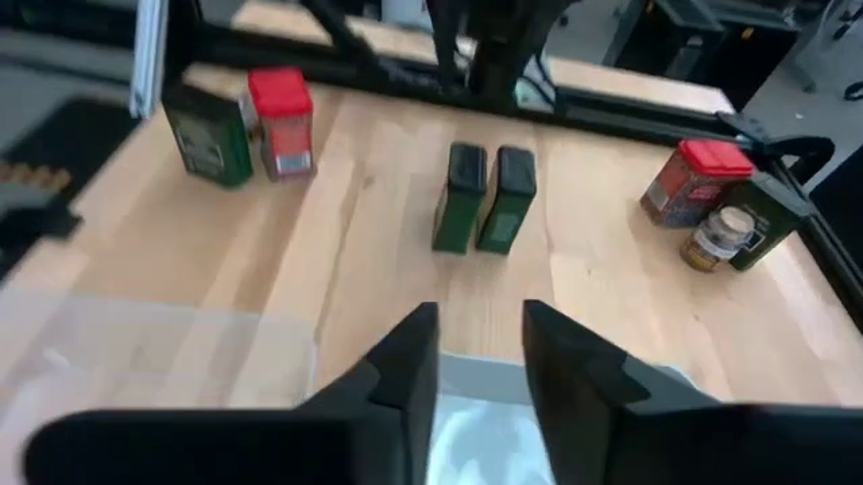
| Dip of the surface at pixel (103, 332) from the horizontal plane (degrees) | 0 |
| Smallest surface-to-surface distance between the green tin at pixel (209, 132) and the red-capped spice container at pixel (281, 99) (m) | 0.010 |
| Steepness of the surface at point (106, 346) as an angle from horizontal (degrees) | 0 |
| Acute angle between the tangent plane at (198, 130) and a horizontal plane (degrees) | 89 |
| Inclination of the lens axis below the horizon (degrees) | 50 |
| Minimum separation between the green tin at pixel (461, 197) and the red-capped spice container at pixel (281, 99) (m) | 0.123 |
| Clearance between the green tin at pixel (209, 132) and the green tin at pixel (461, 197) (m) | 0.173 |
